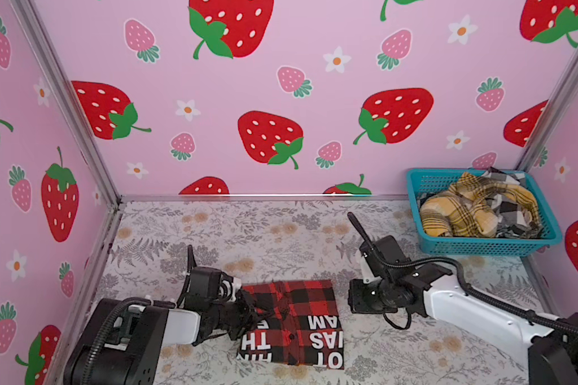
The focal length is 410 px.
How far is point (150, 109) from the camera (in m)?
1.043
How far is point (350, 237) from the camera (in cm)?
114.4
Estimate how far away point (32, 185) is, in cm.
88.7
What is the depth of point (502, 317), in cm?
53.0
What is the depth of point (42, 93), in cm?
92.7
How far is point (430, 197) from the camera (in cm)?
110.4
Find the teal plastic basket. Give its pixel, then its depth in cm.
(456, 208), 106.1 cm
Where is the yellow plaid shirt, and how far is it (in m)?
(472, 208), 1.076 m
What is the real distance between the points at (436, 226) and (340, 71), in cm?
44.2
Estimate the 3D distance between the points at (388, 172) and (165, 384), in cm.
80.9
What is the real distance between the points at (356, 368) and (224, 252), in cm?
45.5
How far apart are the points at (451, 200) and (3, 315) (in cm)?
103.7
